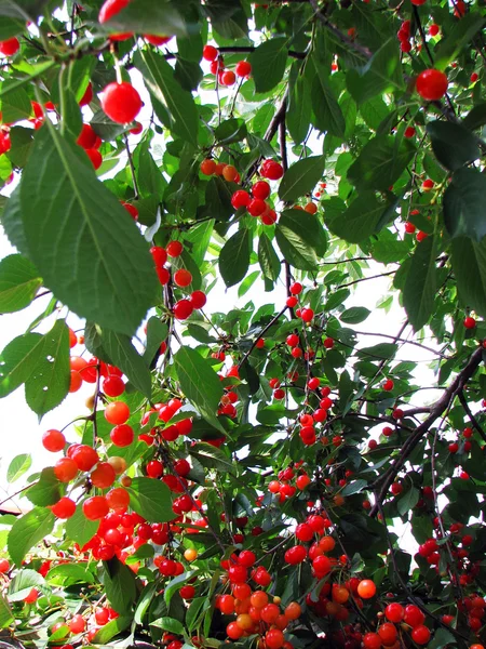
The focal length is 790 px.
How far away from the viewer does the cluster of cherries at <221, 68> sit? about 736 millimeters
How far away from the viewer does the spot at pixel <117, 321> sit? about 309 millimeters
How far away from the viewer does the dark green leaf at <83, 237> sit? about 313 millimeters
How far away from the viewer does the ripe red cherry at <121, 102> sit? about 345 millimeters
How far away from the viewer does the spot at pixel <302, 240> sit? about 572 millimeters
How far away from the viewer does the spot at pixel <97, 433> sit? about 521 millimeters
